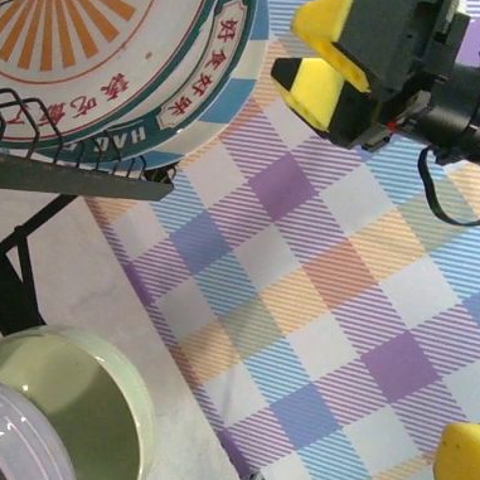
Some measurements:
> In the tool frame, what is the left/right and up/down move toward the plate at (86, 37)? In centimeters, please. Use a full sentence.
Aligning the claw with the plate at (86, 37) in the gripper frame takes 4.9 cm to the left and 6.7 cm up.
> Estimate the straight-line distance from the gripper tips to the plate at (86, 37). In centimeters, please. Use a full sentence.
The distance separating the plate at (86, 37) from the fingertips is 22.2 cm.
